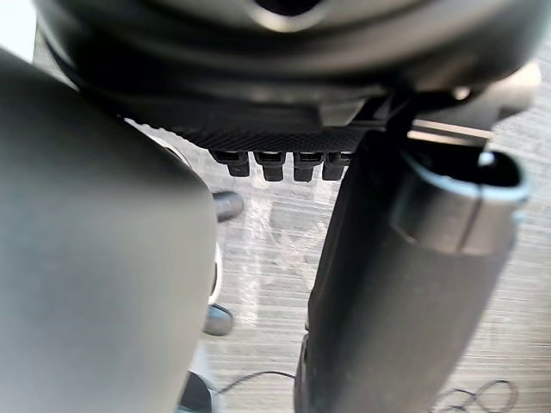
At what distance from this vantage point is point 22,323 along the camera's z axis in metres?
0.062

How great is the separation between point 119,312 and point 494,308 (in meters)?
0.989

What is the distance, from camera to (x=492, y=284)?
49mm

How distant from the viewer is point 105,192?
3.00 inches

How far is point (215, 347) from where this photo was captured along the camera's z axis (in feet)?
2.116

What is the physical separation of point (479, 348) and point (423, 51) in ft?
3.337

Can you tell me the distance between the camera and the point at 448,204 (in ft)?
0.139

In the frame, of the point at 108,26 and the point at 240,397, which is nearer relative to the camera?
the point at 108,26

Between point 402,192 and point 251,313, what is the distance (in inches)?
25.92

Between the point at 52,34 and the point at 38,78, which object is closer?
the point at 52,34

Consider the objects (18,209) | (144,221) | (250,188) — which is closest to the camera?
(18,209)

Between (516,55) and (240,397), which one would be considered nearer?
(516,55)

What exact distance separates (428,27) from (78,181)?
0.284ft

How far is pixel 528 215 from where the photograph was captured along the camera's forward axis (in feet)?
2.430

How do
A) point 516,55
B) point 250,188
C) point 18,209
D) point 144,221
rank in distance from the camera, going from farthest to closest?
point 250,188 > point 144,221 > point 18,209 > point 516,55

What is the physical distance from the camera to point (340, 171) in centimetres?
11.0

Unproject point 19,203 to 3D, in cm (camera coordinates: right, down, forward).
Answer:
(-6.4, -0.4, 6.0)

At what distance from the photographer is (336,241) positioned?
0.063m

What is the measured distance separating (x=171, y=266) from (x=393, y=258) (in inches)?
3.35

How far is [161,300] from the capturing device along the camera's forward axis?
3.87 inches

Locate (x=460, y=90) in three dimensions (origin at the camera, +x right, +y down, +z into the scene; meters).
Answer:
(0.030, -0.022, 0.045)

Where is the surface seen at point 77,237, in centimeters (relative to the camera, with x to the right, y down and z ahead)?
(-5.8, 0.5, 7.0)
